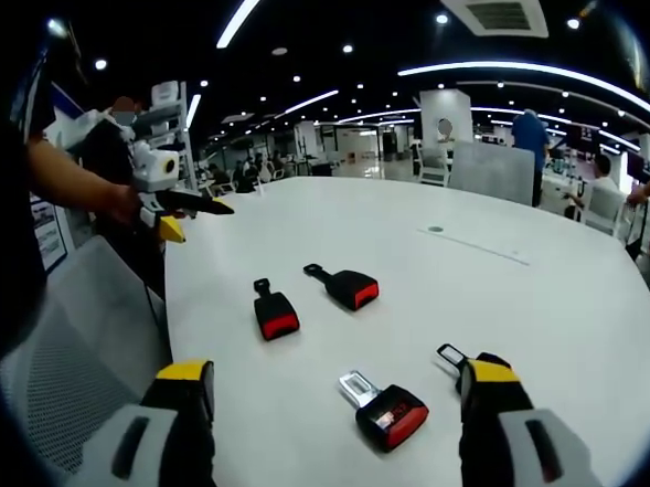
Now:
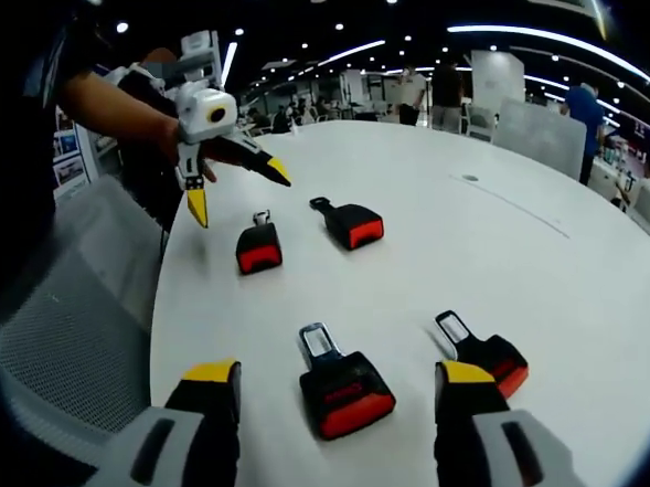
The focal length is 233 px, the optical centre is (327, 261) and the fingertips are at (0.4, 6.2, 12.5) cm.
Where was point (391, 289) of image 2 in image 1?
[397, 337]
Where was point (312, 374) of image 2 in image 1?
[363, 409]
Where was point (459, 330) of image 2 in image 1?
[456, 356]
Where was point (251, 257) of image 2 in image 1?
[273, 326]
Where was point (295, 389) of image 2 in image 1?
[352, 424]
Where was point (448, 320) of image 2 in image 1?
[447, 351]
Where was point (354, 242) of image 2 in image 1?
[358, 303]
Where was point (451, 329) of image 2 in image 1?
[451, 357]
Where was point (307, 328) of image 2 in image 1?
[344, 376]
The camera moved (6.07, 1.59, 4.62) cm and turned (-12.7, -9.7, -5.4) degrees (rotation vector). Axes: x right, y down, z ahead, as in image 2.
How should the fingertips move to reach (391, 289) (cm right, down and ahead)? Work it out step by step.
Same point in image 1: (397, 337)
Lens distortion: small
With the camera's turn undone = (397, 337) rotated by (12.7, 9.7, 5.4) degrees = (433, 294)
Disparity in x = 433 - 391 = 42 px
Pixels from centre = 433 - 327 = 106 px
Depth = (focal length × move right - pixels from centre × move ahead) / disparity = (233 × 6.07 - 106 × 4.62) / 42 = (1414.31 - 489.72) / 42 = 924.59 / 42 = 22.0 cm
Right of the camera ≈ 6.1 cm
Down from the camera ≈ 2.8 cm
From the fingertips = (right, down, depth) - fingertips = (6.1, 2.8, 22.0) - (0.4, 6.2, 12.5) = (5.7, -3.4, 9.5) cm
Between the fingers? no
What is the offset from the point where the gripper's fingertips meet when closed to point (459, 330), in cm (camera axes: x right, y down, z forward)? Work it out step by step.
Same point in image 1: (456, 356)
Lens distortion: too large to triangulate
Depth by eye ≈ 14.9 cm
Right of the camera ≈ 9.8 cm
Down from the camera ≈ 5.2 cm
From the fingertips = (right, down, depth) - fingertips = (9.8, 5.2, 14.9) - (0.4, 6.2, 12.5) = (9.4, -1.0, 2.4) cm
Between the fingers? no
